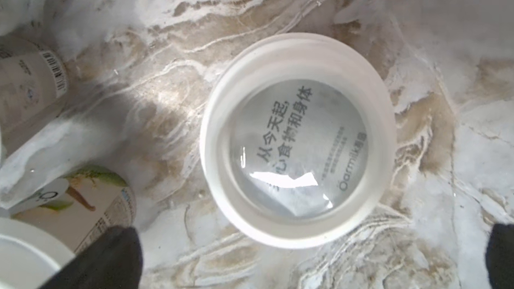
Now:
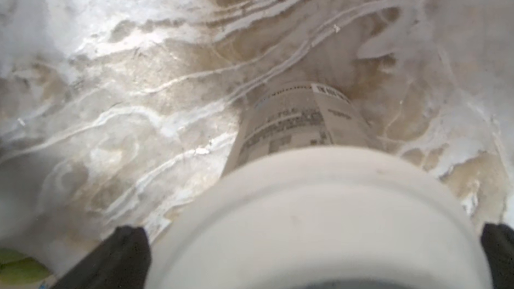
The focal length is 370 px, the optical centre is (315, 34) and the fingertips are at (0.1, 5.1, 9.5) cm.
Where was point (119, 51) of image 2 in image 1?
[179, 22]
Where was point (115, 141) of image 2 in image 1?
[174, 85]
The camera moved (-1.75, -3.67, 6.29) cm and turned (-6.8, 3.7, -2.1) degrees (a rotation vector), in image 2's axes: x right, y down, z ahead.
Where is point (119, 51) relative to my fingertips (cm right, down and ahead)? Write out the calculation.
Match in image 1: (179, 22)
Lens distortion: small
Without the rotation = (179, 22) rotated by (6.8, -3.7, 2.1) degrees = (151, -29)
Shift in y = -29 - 51 = -80 px
Pixels from centre = -29 - 34 = -63 px
Depth = (focal length * move down - pixels from centre * move ahead) / shift = (370 * (-3.67) - (-63) * 6.29) / (-80) = (-1357.9 - (-396.27)) / (-80) = -961.63 / (-80) = 12.0 cm
Right of the camera = (x - centre x) * depth / focal length = (119 - 315) * 12.0 / 370 = -6.4 cm
Down from the camera = (y - centre y) * depth / focal length = (51 - 34) * 12.0 / 370 = 0.6 cm
Offset = (right, down, depth) - fingertips = (-6.4, 0.6, 12.0) - (0.1, 5.1, 9.5) = (-6.5, -4.5, 2.5) cm
Would closing now pinch that exact spot? no
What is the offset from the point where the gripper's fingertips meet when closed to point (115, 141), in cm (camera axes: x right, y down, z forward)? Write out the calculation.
Match in image 1: (174, 85)
Lens distortion: small
Without the rotation = (174, 85) rotated by (6.8, -3.7, 2.1) degrees = (146, 36)
Shift in y = 36 - 141 = -105 px
Pixels from centre = 36 - 34 = 2 px
Depth = (focal length * move down - pixels from centre * move ahead) / shift = (370 * (-3.67) - 2 * 6.29) / (-105) = (-1357.9 - 12.58) / (-105) = -1370.48 / (-105) = 13.1 cm
Right of the camera ≈ -7.1 cm
Down from the camera ≈ 3.5 cm
Offset = (right, down, depth) - fingertips = (-7.1, 3.5, 13.1) - (0.1, 5.1, 9.5) = (-7.2, -1.6, 3.6) cm
Would closing now pinch that exact spot? no
